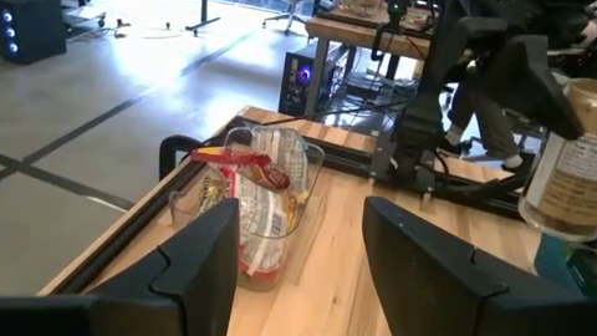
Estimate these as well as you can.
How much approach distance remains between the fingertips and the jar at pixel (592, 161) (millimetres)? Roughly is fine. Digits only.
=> 155
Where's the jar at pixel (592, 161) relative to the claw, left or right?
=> right
